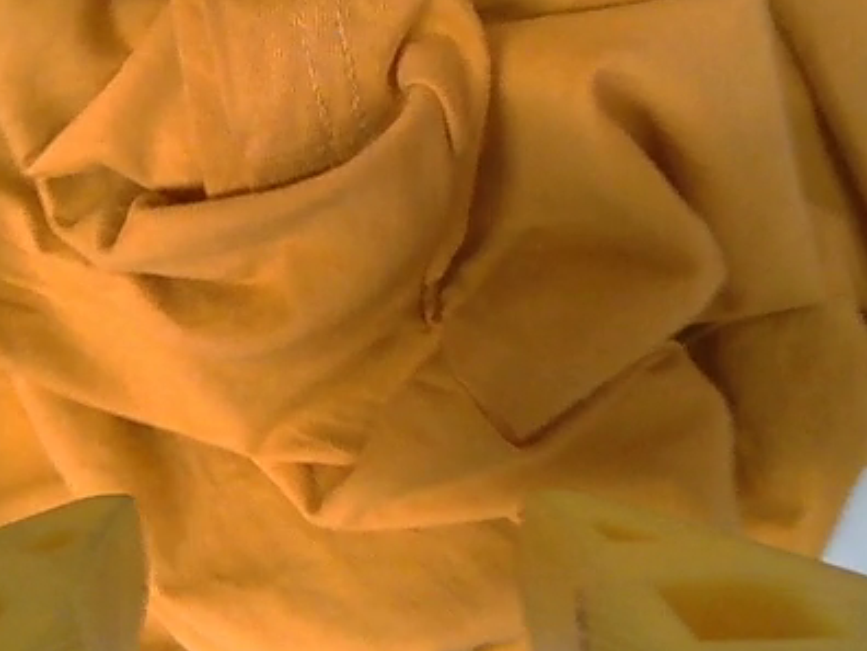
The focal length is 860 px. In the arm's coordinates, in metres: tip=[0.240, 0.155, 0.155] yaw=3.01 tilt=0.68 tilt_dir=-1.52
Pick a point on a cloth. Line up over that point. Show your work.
Cloth: at (311, 117)
Spot straight below the gripper: (385, 476)
Gap right in the picture: about -0.007 m
Gap up in the picture: about 0.062 m
Picture right, in the arm's axes = (cos(yaw), sin(yaw)) = (cos(3.01), sin(3.01)) = (-0.991, 0.131)
Picture up, in the arm's axes = (-sin(yaw), cos(yaw)) = (-0.131, -0.991)
Move = gap right * picture right + gap up * picture up = -0.007 * (-0.991, 0.131) + 0.062 * (-0.131, -0.991) = (-0.001, -0.062) m
New position = tip + move = (0.240, 0.155) + (-0.001, -0.062) = (0.239, 0.093) m
Length of the move = sqrt((-0.001)^2 + (-0.062)^2) = 0.062 m
Lined up before the move (within 0.02 m)? 0.062 >= 0.02, so no
